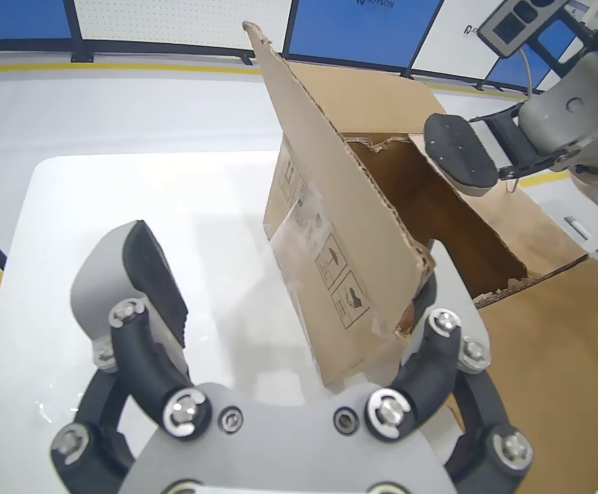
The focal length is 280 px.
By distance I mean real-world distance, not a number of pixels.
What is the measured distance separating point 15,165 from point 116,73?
0.985 metres

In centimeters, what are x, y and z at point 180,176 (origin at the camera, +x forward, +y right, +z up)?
(43.5, -19.5, 11.6)

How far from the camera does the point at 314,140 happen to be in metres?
0.202

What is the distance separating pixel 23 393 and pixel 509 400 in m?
0.394

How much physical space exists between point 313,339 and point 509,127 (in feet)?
0.861

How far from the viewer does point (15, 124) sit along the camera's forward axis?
3.859 feet

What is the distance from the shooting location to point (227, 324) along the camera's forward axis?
32.3 cm

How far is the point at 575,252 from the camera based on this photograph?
30.6 cm

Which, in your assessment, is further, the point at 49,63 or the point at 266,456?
the point at 49,63

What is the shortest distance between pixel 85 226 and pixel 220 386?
1.278 ft

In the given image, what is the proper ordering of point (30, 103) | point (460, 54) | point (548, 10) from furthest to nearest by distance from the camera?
point (460, 54) > point (30, 103) > point (548, 10)

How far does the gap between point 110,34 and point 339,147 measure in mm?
2376

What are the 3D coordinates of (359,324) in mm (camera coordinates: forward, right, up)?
(226, 49, -62)

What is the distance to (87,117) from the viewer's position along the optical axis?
4.353ft

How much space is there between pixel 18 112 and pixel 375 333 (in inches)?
77.31

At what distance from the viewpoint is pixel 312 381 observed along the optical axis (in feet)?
1.024

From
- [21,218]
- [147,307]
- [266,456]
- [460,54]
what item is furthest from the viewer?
[460,54]

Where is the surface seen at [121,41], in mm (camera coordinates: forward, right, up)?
(1675, -1225, 1413)

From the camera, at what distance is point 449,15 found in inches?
92.38

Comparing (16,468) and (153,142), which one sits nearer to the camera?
(16,468)

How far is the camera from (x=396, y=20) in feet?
7.431

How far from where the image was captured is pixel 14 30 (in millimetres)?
1369

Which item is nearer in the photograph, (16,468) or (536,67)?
(16,468)
